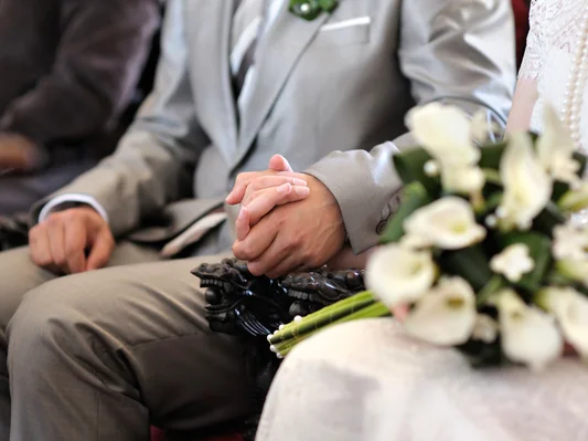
How long is it, the white flower petal at (522, 184) in millimeters? Reply in plain English. Answer: About 86 mm.
